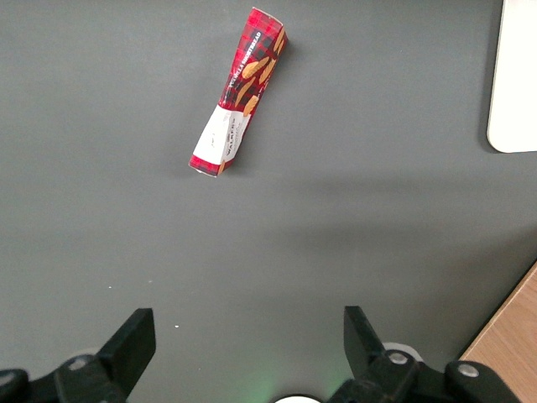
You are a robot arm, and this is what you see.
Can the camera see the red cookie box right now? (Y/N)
Y
